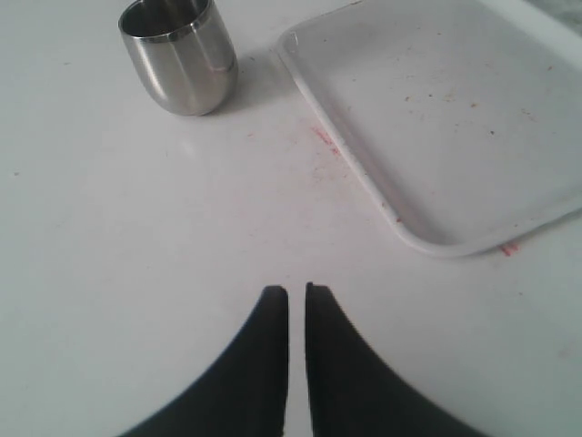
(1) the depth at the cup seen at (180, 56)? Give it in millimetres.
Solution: 429 millimetres.
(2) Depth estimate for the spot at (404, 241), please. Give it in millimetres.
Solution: 338 millimetres.
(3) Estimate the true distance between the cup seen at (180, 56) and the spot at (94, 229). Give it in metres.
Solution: 0.179 metres.
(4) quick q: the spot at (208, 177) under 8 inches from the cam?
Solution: No.
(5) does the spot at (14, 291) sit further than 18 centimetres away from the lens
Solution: Yes.
